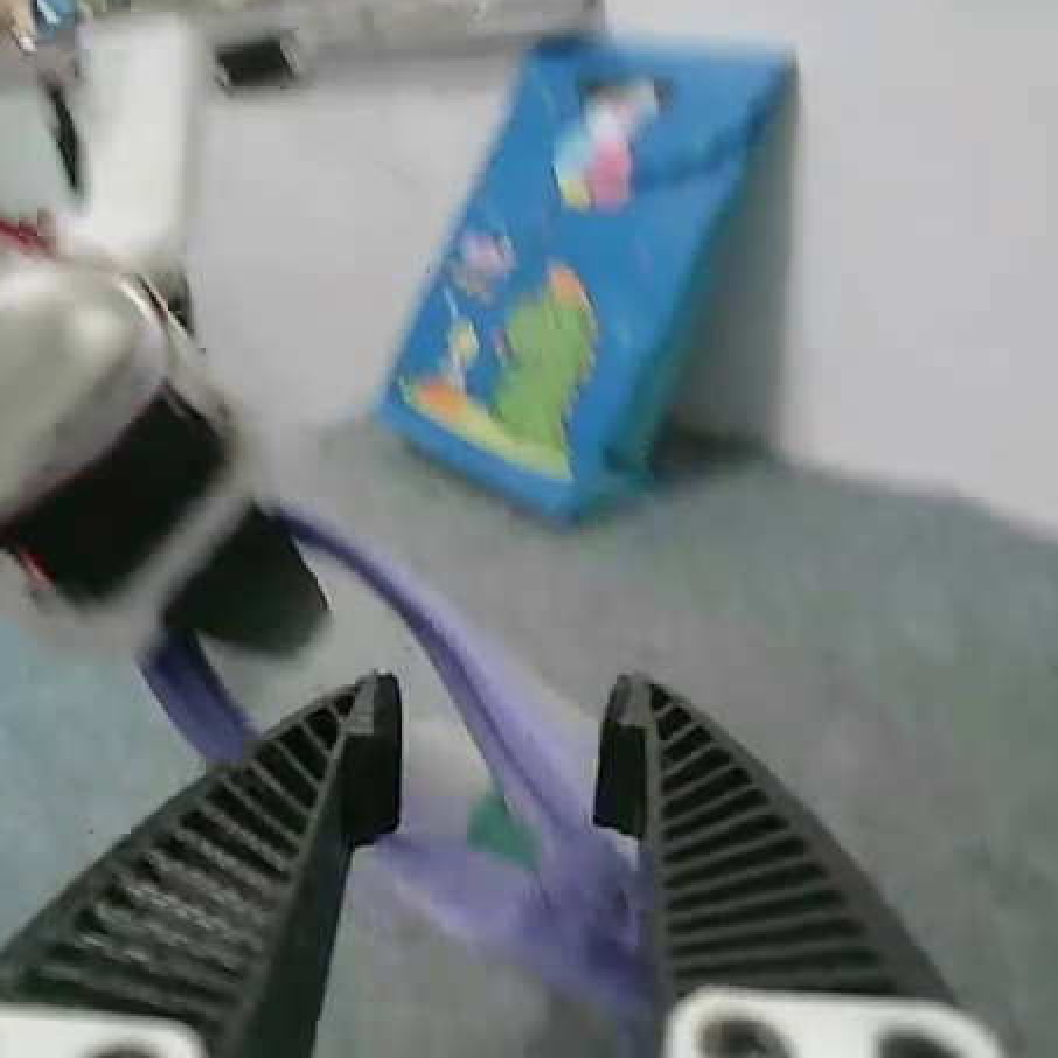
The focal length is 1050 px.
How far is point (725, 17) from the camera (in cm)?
55.4
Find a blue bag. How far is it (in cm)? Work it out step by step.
Location: (543, 358)
Opposite edges: (495, 489), (653, 47)
Size in pixels = sqrt((653 - 495)**2 + (489 - 47)**2) = 469 px
True size ~ 25.7 cm
Depth = focal length * true size / size in pixels = 1050 * 25.7 / 469 = 57.5 cm
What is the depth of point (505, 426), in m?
0.593
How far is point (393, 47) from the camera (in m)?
0.802
